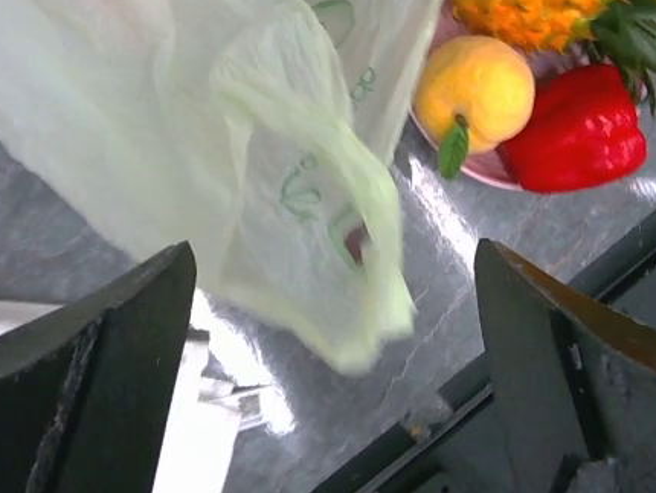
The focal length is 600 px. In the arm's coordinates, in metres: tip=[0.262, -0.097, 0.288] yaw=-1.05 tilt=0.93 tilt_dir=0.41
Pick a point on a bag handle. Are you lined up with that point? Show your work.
Bag handle: at (354, 193)
Going straight down, the gripper lands at: (311, 241)
Offset right in the image ≈ 0.010 m
Offset up in the image ≈ 0.016 m
Image right, in the arm's axes = (cos(yaw), sin(yaw)) = (cos(-1.05), sin(-1.05)) = (0.498, -0.867)
Image up, in the arm's axes = (-sin(yaw), cos(yaw)) = (0.867, 0.498)
Move = offset right × image right + offset up × image up = 0.010 × (0.498, -0.867) + 0.016 × (0.867, 0.498) = (0.019, -0.001) m
New position = tip + move = (0.262, -0.097) + (0.019, -0.001) = (0.281, -0.098) m
Distance to move = √(0.019² + (-0.001)²) = 0.019 m
Lined up (within 0.02 m)? 0.019 < 0.02, so yes
